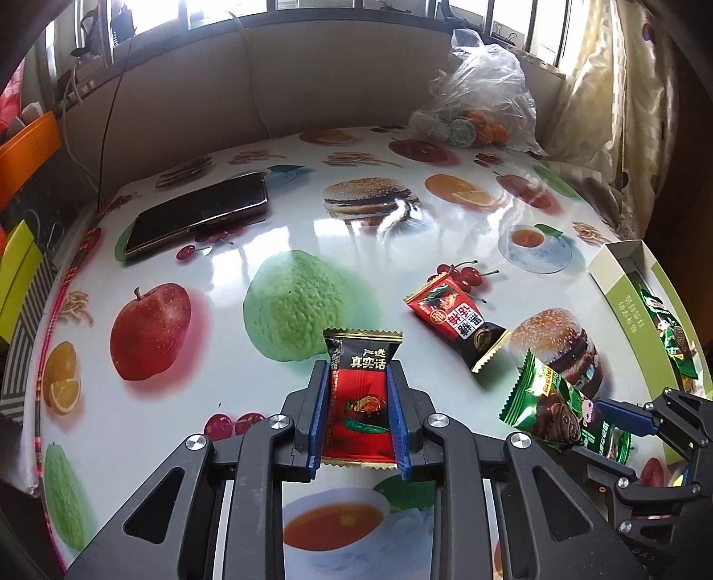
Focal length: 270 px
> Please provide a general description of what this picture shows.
A gripper with blue-lined jaws holds a red and black snack packet above a glossy table printed with food images, with other packets, a dark phone, an open box and a clear plastic bag nearby.
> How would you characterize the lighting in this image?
Bright daylight with surface glare
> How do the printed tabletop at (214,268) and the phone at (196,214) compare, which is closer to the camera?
the printed tabletop
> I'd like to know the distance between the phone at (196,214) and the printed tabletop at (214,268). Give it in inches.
3.0 in
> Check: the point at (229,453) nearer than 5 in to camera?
yes
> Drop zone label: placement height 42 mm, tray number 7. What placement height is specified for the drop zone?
The specified placement height is 42 mm.
